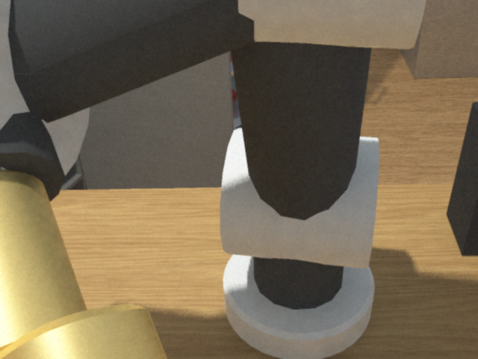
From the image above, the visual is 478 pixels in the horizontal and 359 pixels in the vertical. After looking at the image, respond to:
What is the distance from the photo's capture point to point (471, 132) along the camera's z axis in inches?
21.72

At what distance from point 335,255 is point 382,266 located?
162mm

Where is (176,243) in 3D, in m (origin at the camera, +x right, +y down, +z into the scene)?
(-0.066, 0.068, 0.611)

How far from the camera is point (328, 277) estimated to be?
47.5 centimetres

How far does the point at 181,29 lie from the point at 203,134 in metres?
1.010

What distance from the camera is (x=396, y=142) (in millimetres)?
2010

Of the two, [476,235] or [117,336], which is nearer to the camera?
[117,336]

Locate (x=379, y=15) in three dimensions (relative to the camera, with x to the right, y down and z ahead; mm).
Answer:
(58, -68, 238)

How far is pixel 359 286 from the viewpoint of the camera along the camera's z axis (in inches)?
19.95

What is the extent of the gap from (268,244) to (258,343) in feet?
0.346

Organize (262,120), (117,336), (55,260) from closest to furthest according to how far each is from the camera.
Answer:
(117,336), (55,260), (262,120)

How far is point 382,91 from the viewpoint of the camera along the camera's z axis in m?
2.311

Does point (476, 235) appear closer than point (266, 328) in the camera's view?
No

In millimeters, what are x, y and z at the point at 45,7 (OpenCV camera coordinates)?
(-80, -72, 240)

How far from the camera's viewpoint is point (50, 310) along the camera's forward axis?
0.728 feet

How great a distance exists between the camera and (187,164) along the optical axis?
4.330ft

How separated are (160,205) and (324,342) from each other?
271 mm

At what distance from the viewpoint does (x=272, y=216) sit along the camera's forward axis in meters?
0.421

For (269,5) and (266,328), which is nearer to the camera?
(269,5)

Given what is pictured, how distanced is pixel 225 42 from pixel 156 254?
1.221 ft

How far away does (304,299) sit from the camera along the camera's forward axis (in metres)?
0.481

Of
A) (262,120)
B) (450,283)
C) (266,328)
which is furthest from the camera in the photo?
(450,283)

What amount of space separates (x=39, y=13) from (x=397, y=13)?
0.148 metres
